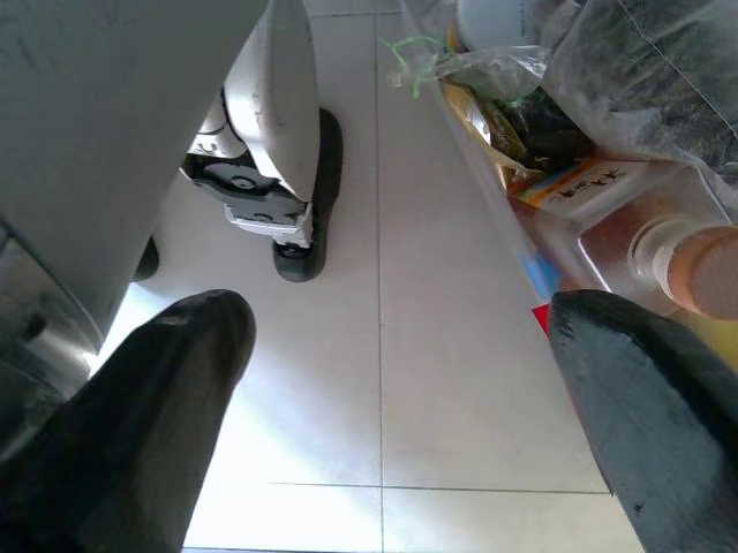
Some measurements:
Guess how far the spot at pixel 654,456 is from the lens. (Unit: cm) about 6.9 cm
Depth to the spot at pixel 618,406, please. (Unit: cm) about 7.6 cm
The spot at pixel 461,437 is how far from the camera in cm? about 59.5 cm
Range to the spot at pixel 602,366 in cm? about 8.0 cm
Report the depth value at the spot at pixel 354,225. (Unit: cm) about 56.4 cm
Please compute the straight-line distance between the spot at pixel 354,225 and the spot at pixel 461,437. (Unit: cm) about 30.3 cm
Taking depth into account, what's the distance between the spot at pixel 625,341 and the spot at pixel 602,366 in cm? about 0.9 cm
